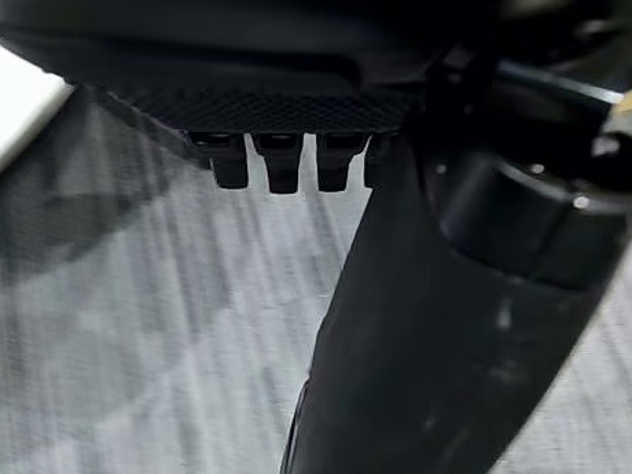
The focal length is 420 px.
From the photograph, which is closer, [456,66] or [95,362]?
[456,66]

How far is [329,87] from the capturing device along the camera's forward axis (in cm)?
6.3

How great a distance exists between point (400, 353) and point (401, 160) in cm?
2.7

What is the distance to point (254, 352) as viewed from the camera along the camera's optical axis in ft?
1.989

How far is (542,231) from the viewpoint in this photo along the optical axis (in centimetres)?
4.5

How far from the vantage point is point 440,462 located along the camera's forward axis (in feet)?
0.213

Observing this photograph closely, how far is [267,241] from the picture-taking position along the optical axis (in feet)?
2.138

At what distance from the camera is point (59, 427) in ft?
1.847

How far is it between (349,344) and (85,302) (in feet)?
2.118

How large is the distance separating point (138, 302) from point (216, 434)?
0.720ft

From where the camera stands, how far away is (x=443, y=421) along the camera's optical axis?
0.060m

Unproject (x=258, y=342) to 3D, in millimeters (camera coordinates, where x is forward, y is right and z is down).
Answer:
(610, -83, 155)

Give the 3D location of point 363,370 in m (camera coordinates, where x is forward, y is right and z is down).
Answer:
(0.064, 0.007, 0.020)

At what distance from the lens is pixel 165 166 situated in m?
0.675

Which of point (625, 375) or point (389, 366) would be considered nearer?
point (389, 366)

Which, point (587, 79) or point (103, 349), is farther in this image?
point (103, 349)

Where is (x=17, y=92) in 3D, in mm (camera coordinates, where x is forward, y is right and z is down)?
(278, -198, -96)

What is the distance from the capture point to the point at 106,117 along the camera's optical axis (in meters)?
0.693

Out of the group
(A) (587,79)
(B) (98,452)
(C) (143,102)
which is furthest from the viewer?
(B) (98,452)

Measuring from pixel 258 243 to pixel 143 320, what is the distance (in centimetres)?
20.2

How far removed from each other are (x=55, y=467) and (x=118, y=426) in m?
0.091

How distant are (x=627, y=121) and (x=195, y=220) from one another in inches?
30.61

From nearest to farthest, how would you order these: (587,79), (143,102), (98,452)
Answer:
1. (587,79)
2. (143,102)
3. (98,452)
